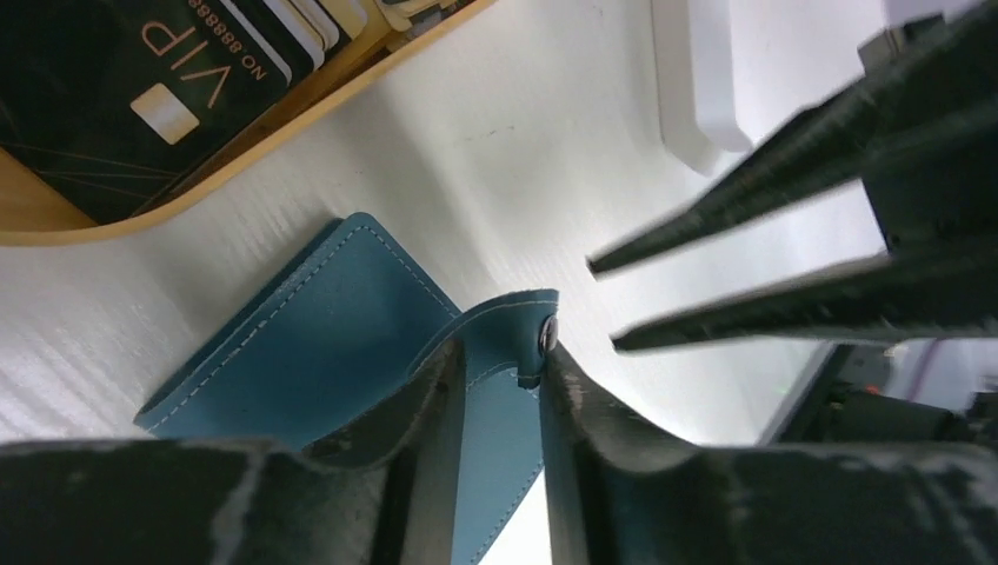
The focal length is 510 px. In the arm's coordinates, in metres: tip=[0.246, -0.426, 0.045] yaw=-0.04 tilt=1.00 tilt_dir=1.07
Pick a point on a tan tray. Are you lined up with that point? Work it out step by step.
Tan tray: at (26, 214)
Where the gripper would land if lowered straight down: (447, 336)
Error right in the image: about -0.102 m
Error up in the image: about 0.034 m
Image right, in the arm's axes = (cos(yaw), sin(yaw)) = (cos(-0.04), sin(-0.04)) = (0.999, -0.040)
Image up, in the arm's axes = (-sin(yaw), cos(yaw)) = (0.040, 0.999)
Move = error right * image right + error up * image up = -0.102 * (0.999, -0.040) + 0.034 * (0.040, 0.999) = (-0.101, 0.038) m
Goal = tip + move = (0.246, -0.426) + (-0.101, 0.038) = (0.145, -0.388) m
Distance to move = sqrt((-0.101)^2 + 0.038^2) = 0.108 m
Lined up (within 0.02 m)? 0.108 >= 0.02, so no
